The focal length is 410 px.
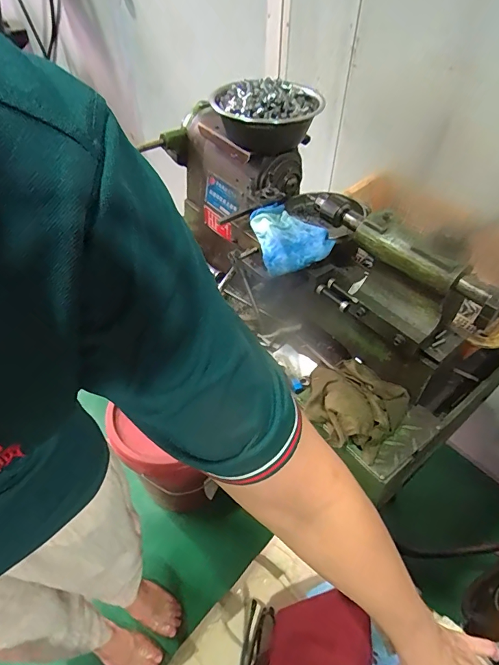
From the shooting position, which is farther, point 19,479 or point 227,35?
point 227,35

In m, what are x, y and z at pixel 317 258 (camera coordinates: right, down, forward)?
(0.093, -0.102, 0.558)

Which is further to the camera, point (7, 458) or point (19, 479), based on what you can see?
point (19, 479)

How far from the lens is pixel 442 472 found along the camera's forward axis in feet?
4.067

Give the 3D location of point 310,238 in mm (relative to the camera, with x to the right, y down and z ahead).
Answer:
(86, -134, 578)

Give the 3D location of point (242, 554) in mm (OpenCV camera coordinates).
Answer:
(-18, 601, 1096)

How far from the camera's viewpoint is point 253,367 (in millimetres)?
215

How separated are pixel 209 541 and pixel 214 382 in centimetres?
108.1

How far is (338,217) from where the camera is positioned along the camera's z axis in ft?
1.997

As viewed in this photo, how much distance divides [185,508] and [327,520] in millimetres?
995

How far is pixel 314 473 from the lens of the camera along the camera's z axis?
10.15 inches

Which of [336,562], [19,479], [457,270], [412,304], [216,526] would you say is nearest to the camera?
[336,562]

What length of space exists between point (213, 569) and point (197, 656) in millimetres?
701

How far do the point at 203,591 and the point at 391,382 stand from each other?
0.798m

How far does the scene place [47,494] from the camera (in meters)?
0.408

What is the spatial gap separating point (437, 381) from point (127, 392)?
0.640 m

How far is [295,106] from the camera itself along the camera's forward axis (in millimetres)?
613

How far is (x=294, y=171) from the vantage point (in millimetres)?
672

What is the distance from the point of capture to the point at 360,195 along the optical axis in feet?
2.807

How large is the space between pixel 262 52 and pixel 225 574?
1478mm

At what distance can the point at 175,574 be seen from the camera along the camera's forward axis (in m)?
1.059

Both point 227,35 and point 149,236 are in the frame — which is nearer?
point 149,236

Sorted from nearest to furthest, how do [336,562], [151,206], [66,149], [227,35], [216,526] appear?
[66,149]
[151,206]
[336,562]
[216,526]
[227,35]
